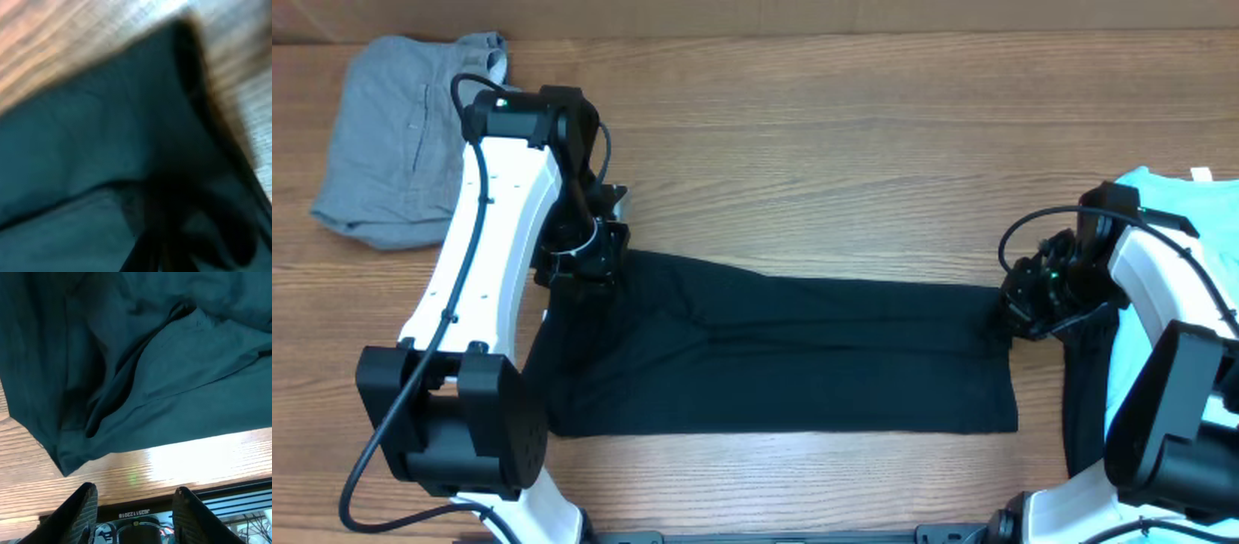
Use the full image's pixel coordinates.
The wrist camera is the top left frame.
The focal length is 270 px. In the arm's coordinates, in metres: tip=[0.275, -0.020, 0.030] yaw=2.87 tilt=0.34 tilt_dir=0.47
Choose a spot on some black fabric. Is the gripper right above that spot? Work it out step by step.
Black fabric: pixel (80, 164)
Where the gripper would land: (178, 175)
Gap right in the image ≈ -0.051 m
Gap up in the image ≈ -0.004 m
Image right, in the arm's axes = (cos(yaw), sin(yaw)) = (cos(2.87), sin(2.87)) = (-0.963, 0.268)
Image up, in the arm's axes = (-sin(yaw), cos(yaw)) = (-0.268, -0.963)
Move = gap right × image right + gap up × image up = -0.051 × (-0.963, 0.268) + (-0.004) × (-0.268, -0.963) = (0.050, -0.010) m
New position = tip + move = (0.275, -0.020) + (0.050, -0.010) = (0.325, -0.030) m
Distance to move = √(0.050² + (-0.010)²) = 0.051 m
Lined up (within 0.02 m)? 0.051 ≥ 0.02, so no
